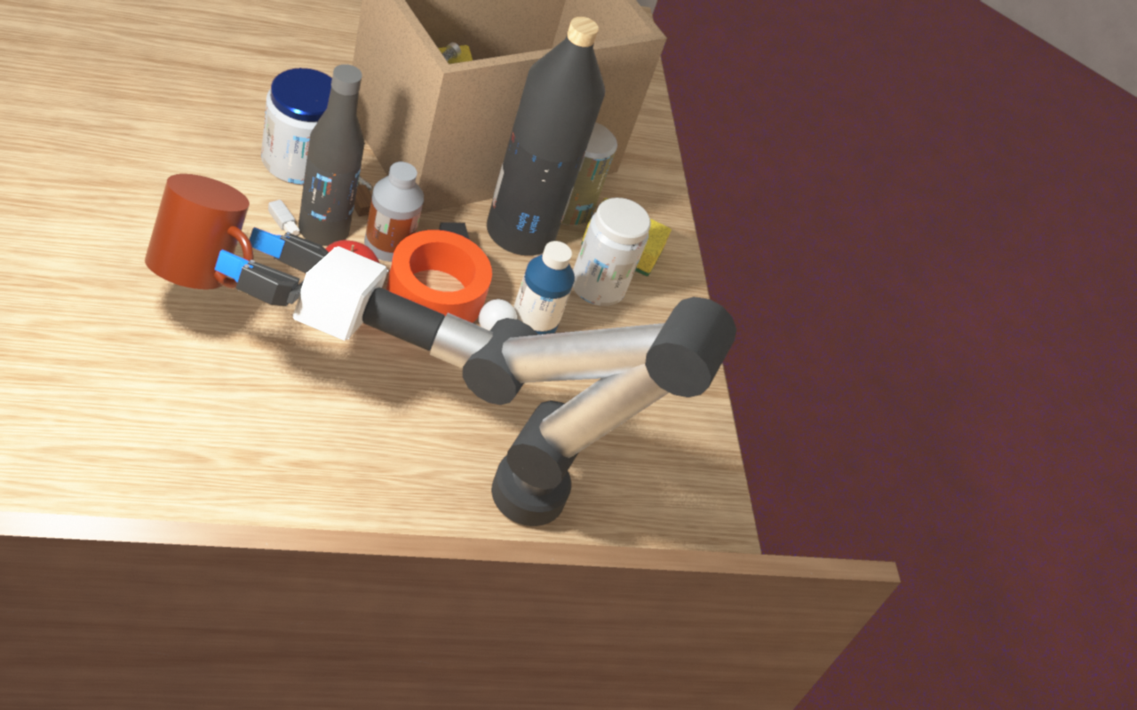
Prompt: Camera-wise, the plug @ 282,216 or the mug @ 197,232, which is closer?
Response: mug

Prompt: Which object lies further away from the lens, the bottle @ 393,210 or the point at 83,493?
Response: bottle @ 393,210

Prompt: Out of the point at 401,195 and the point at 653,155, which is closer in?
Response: point at 401,195

